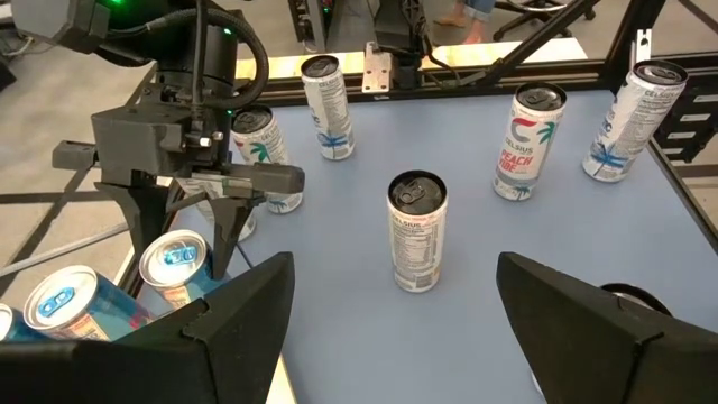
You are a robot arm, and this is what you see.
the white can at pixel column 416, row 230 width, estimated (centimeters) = 5.2
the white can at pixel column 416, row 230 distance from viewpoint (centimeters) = 33.7
